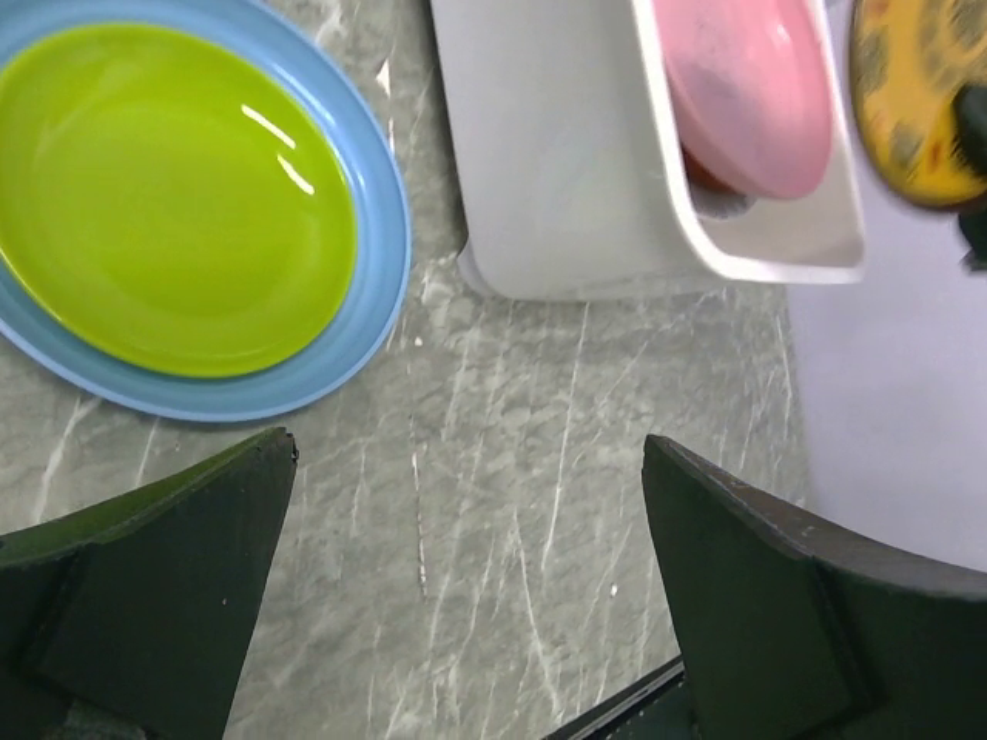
Q1. The blue plate at [241, 26] should sit in the middle of the final image. Trimming is not allowed, only adding canvas: which side, right or left?
A) right B) left
A1. B) left

Q2. Of the right or left border of the picture, which does the blue plate at [241, 26] sit away from?
A) left B) right
A2. B) right

